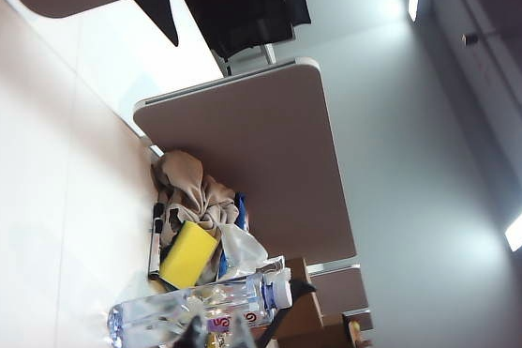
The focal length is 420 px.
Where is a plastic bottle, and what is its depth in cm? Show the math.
Pixel: (149, 321)
Edge pixels: (109, 328), (289, 293)
Apparent span = sqrt((289 - 109)^2 + (328 - 293)^2) = 183 px
Real span ≈ 23.6 cm
Distance = focal length * real span / apparent span = 420 * 23.6 / 183 = 54.2 cm
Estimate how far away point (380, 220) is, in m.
4.814
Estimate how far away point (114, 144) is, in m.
0.676
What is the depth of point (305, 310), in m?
1.461
